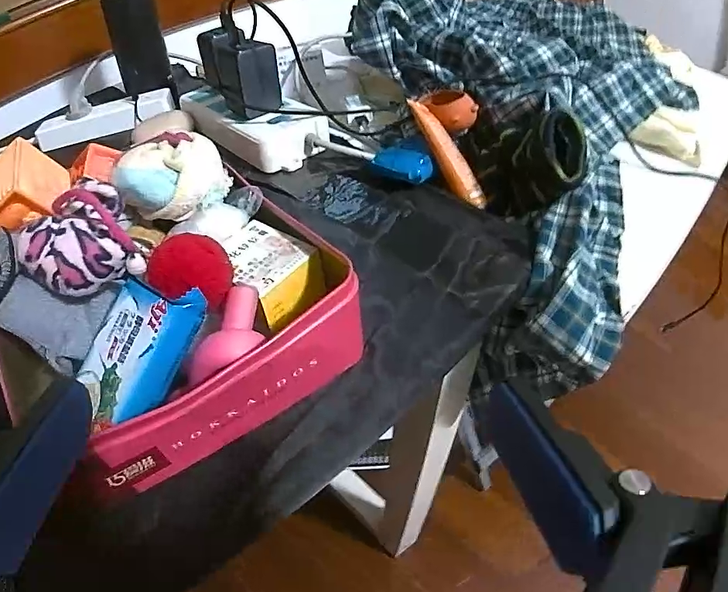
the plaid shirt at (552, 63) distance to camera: 17 in
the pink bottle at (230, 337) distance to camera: 8 in
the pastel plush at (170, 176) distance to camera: 9 in
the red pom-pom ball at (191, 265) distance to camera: 8 in
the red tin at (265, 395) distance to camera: 8 in
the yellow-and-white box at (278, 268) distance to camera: 9 in
